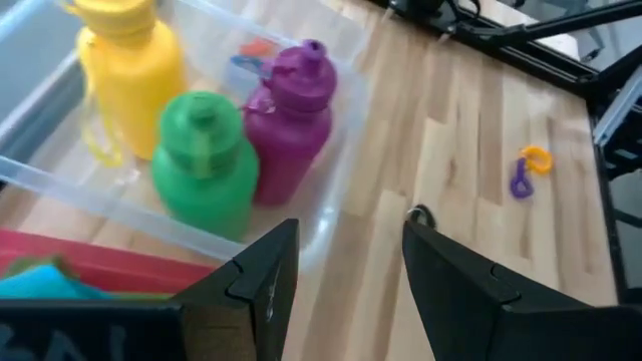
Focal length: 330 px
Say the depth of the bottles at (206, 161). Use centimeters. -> roughly 17.8 centimeters
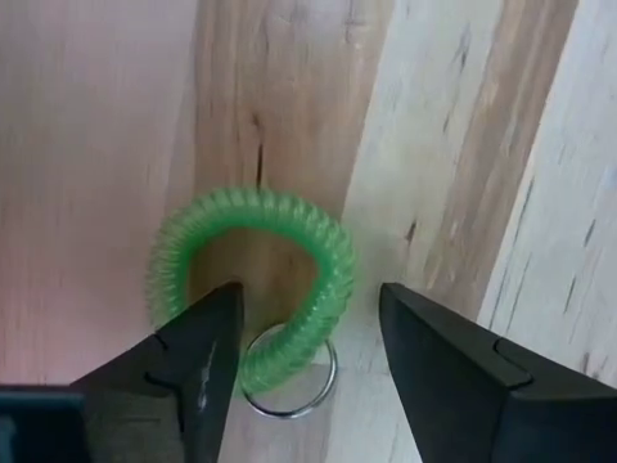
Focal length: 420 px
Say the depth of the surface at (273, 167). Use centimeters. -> roughly 8.9 centimeters
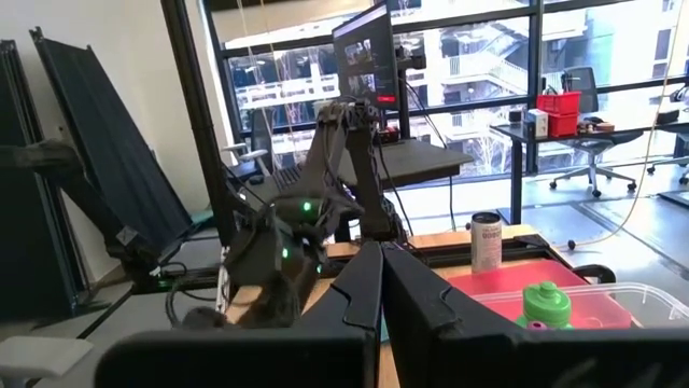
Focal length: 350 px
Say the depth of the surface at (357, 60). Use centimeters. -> roughly 132.5 centimeters
